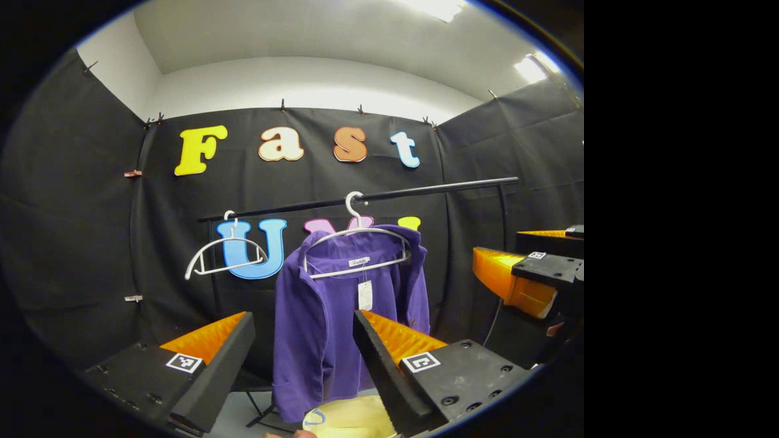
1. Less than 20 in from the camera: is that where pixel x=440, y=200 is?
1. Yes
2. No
2
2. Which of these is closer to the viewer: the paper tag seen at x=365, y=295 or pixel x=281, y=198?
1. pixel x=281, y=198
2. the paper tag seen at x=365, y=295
2
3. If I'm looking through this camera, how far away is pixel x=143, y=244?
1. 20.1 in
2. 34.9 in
2
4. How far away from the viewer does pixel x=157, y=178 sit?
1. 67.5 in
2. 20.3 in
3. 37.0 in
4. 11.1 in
3
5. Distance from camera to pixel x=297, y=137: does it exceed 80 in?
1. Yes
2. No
2
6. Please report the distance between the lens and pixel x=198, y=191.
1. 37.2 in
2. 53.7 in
1
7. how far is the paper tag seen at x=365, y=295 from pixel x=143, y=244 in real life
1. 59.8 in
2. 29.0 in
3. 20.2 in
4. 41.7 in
4
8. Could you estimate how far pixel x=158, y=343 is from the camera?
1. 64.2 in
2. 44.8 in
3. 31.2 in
3
